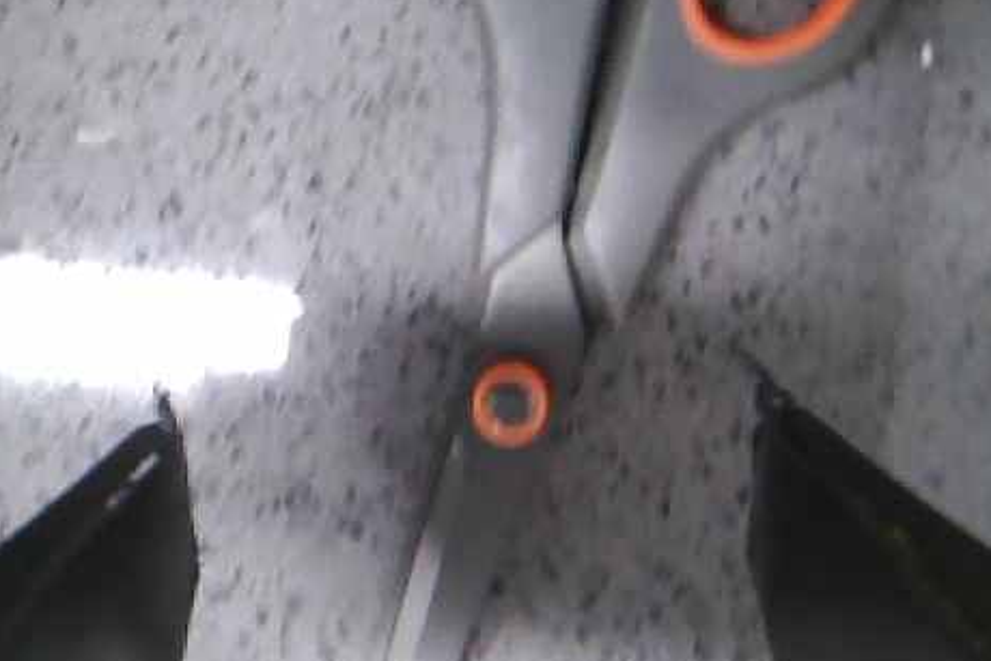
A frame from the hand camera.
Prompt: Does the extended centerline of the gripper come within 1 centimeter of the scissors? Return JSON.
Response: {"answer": false}

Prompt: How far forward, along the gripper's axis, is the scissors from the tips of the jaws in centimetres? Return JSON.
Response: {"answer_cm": 4}

